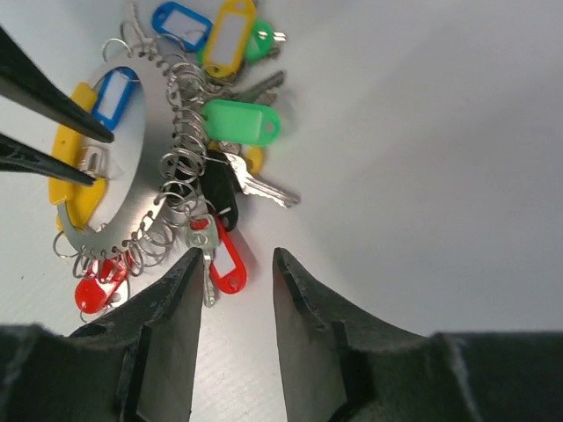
The physical width of the red-tagged key near (94, 292) comes out to 2.2 cm.
The physical length of the red-tagged key near (94, 292) comes to roughly 3.9 cm.
Straight-line distance, the red-tagged key near (94, 292) to the yellow-tagged key near (221, 59): 16.0 cm.
The range from the camera to the red-tagged key near (94, 292) is 23.4 cm.
